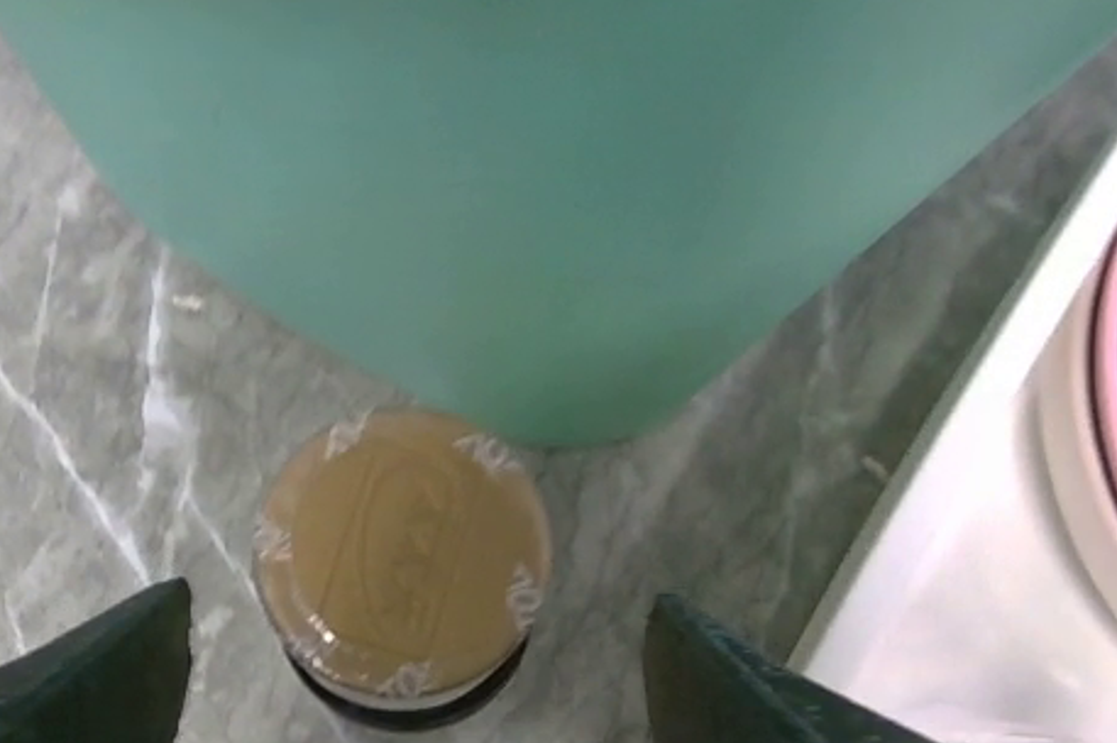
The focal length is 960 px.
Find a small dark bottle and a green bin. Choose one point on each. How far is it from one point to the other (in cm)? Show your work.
Small dark bottle: at (402, 553), depth ≈ 8.8 cm
Green bin: at (534, 150), depth ≈ 10.6 cm
Offset across the image ≈ 4.6 cm
Depth offset = 10.6 − 8.8 = 1.8 cm
Straight-line distance = √(offset across the image² + depth offset²) = √(4.6² + 1.8²) = 4.9 cm
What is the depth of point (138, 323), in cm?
25.0
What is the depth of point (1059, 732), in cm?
23.5
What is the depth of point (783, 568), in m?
0.244
